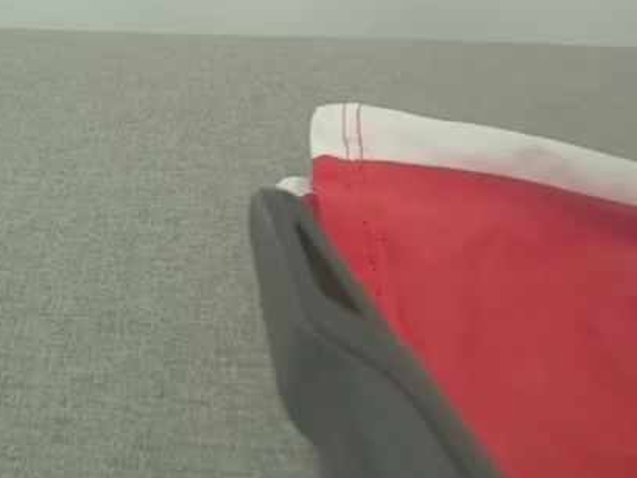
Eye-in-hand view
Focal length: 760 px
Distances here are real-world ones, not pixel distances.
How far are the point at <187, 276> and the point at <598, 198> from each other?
About 13.6cm, straight-line.
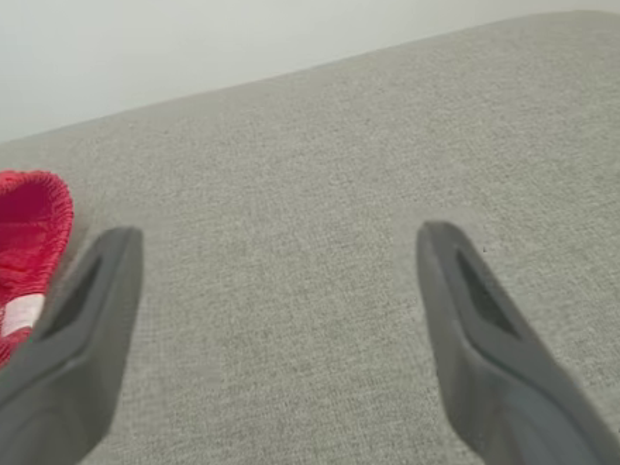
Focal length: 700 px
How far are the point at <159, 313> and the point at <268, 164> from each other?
About 11.3cm, straight-line.
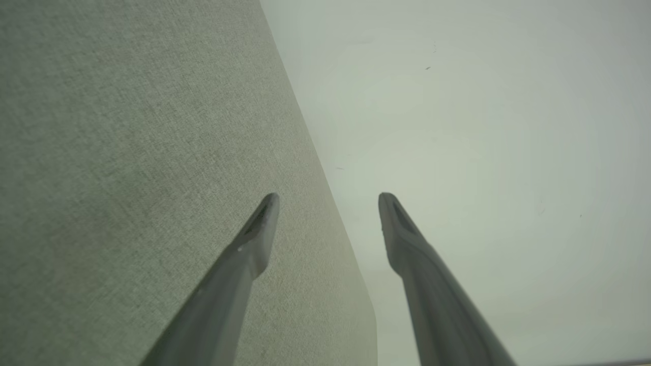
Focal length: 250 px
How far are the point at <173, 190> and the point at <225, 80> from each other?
About 11.9cm, straight-line.
